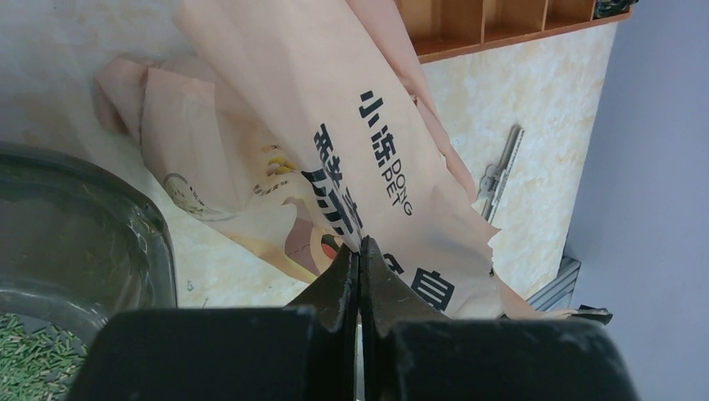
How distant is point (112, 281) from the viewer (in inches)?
5.69

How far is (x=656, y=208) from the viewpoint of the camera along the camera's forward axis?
594 millimetres

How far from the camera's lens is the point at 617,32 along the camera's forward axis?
1.803ft

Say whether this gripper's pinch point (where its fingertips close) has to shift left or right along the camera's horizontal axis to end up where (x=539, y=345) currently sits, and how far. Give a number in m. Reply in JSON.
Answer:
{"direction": "right", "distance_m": 0.016}

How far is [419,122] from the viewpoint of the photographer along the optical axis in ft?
0.551

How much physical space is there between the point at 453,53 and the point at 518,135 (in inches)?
7.86

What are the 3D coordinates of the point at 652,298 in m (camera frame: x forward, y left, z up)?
(0.651, -0.534, -0.179)

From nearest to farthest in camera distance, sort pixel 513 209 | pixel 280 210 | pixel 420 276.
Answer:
pixel 420 276, pixel 280 210, pixel 513 209

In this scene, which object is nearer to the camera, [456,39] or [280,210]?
[280,210]

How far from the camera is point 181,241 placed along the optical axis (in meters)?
0.258

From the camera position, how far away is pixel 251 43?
104 millimetres

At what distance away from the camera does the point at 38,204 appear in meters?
0.138

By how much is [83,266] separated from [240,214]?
8.4 cm

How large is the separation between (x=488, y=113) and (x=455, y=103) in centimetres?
6.0

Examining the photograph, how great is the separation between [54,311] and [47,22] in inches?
5.95

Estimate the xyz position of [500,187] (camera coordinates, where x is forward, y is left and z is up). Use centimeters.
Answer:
(45.5, -17.7, 1.6)

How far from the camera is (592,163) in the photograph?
649 mm

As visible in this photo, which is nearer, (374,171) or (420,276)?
(374,171)

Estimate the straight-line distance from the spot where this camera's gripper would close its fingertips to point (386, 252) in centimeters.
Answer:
1.7

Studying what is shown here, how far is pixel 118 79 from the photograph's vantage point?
20.0 cm

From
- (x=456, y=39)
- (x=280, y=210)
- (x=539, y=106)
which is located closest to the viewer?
(x=280, y=210)

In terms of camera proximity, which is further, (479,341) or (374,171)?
(374,171)

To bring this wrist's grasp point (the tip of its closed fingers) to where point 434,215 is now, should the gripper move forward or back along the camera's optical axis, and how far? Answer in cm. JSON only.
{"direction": "forward", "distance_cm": 2.9}

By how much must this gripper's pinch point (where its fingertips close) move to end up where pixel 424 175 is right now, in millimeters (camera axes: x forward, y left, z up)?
(26, -31, 32)

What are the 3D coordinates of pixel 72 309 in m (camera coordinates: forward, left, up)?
(0.121, 0.098, -0.037)

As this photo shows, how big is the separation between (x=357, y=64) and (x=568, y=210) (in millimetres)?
611

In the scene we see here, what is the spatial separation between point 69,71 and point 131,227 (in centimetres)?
9.7
